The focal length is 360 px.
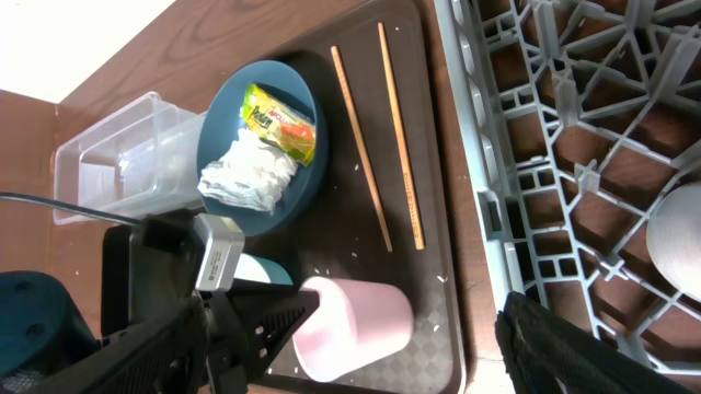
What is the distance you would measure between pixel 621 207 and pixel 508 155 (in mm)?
82

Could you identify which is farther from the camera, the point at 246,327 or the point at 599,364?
the point at 246,327

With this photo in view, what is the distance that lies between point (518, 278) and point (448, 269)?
0.308 ft

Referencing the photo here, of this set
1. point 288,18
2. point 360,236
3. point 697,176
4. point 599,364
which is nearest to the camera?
point 599,364

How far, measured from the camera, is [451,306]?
12.02 inches

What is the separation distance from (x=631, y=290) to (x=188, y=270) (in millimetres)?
294

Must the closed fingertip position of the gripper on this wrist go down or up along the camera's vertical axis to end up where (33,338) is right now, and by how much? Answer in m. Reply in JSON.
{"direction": "down", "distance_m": 0.031}

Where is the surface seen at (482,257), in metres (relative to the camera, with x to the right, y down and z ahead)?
(0.114, 0.053, 0.298)

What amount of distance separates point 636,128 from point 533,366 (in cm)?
24.6

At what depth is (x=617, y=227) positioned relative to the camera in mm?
247

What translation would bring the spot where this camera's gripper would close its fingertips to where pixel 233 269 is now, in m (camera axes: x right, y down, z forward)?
(-0.076, 0.015, 0.144)

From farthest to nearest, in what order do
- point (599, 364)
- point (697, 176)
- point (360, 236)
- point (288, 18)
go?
point (288, 18) → point (360, 236) → point (697, 176) → point (599, 364)

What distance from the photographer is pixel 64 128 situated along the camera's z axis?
2.886 feet

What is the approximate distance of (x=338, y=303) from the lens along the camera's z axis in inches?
10.82

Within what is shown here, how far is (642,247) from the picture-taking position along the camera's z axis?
23.6 cm

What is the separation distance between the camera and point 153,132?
1.393 ft

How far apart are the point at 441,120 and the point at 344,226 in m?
0.14

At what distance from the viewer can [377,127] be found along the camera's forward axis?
0.37 metres

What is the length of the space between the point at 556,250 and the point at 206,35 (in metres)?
0.57

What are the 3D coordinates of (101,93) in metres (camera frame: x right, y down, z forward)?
(-0.542, -0.224, 0.776)

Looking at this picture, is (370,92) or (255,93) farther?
(255,93)

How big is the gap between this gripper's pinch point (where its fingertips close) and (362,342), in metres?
0.18

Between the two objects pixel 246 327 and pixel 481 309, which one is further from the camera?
pixel 481 309

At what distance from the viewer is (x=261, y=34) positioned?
490mm

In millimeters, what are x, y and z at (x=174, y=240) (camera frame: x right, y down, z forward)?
(-118, 31, 242)

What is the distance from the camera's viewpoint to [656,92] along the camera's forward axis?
0.730 feet

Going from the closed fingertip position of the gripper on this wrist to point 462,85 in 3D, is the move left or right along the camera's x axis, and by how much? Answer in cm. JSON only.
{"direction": "right", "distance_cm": 7.3}
